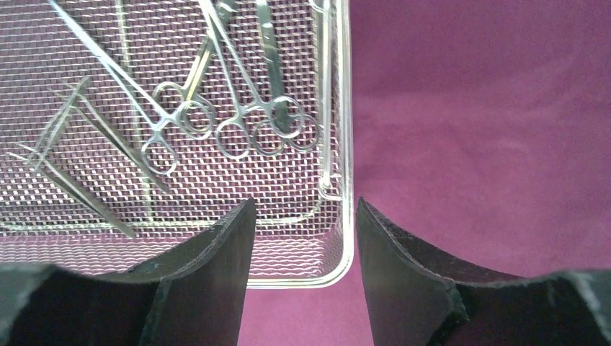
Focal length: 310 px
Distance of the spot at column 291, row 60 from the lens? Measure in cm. 23.5
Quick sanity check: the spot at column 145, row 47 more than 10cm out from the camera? yep
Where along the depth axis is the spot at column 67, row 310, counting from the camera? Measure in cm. 3.8
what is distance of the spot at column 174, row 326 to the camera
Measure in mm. 61
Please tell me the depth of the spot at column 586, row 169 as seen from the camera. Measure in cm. 24.0
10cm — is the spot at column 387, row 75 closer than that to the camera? nope
